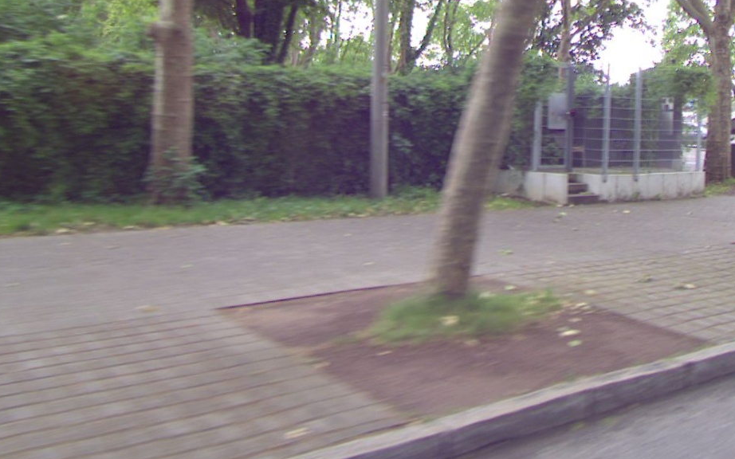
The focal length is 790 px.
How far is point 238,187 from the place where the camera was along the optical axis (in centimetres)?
1378

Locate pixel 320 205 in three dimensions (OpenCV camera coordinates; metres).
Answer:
(-0.70, -0.37, 12.28)

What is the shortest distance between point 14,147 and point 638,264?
8554 millimetres

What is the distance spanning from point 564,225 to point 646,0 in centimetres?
2918

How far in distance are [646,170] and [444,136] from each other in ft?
13.9

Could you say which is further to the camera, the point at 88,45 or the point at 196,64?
the point at 88,45

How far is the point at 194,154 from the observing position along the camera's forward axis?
13.3 m

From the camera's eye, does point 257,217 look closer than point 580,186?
Yes

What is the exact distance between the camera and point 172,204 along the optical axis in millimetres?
11719

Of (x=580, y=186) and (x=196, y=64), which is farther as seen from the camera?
(x=580, y=186)

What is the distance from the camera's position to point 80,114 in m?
11.8

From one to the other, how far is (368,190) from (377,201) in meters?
0.99

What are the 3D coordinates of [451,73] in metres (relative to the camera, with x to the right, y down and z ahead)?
(2.02, -3.60, 18.67)

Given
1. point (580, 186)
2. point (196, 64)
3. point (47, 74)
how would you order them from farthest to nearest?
1. point (580, 186)
2. point (196, 64)
3. point (47, 74)

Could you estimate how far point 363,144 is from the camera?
14.6m

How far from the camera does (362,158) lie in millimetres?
14666

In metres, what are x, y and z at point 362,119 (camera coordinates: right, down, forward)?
(-0.08, -1.95, 14.61)

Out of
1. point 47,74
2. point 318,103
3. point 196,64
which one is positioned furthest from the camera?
point 318,103

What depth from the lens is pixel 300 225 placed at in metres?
10.9

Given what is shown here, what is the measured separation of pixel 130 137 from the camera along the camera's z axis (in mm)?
12202

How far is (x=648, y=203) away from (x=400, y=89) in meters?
5.14

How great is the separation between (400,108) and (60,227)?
6.75 metres

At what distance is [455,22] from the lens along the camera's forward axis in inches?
2145
